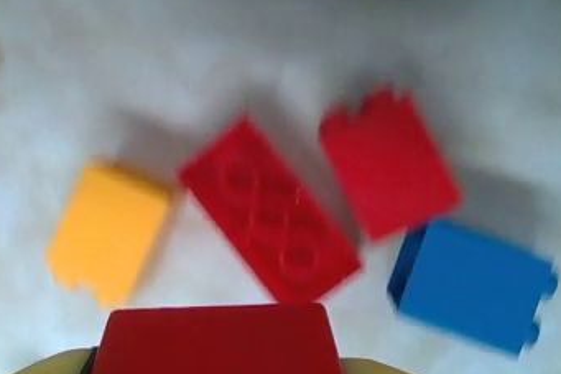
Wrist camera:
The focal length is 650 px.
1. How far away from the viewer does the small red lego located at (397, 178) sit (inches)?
Estimated at 7.8 inches.
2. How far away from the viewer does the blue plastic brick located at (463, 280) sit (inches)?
Estimated at 7.8 inches.
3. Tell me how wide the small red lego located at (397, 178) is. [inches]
That'd be about 1.2 inches.
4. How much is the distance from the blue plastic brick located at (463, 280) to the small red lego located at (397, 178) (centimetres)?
Close to 3.7 centimetres.
